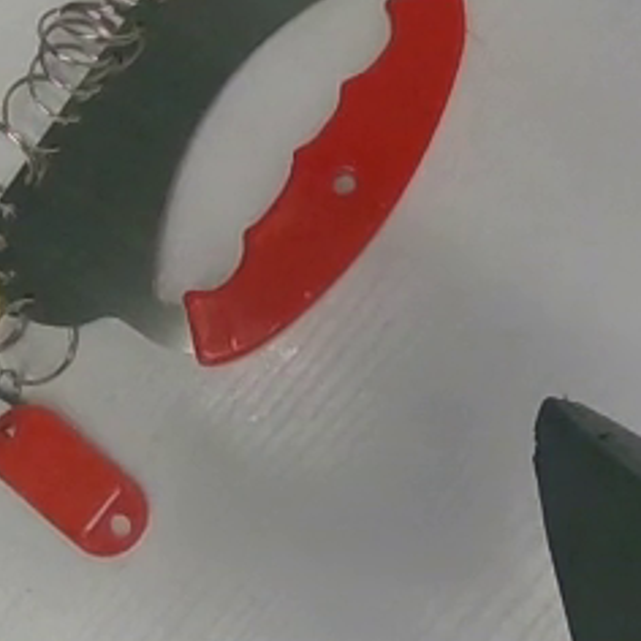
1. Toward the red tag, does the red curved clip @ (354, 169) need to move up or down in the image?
down
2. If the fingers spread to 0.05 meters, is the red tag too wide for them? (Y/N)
N
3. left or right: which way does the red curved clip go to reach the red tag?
left
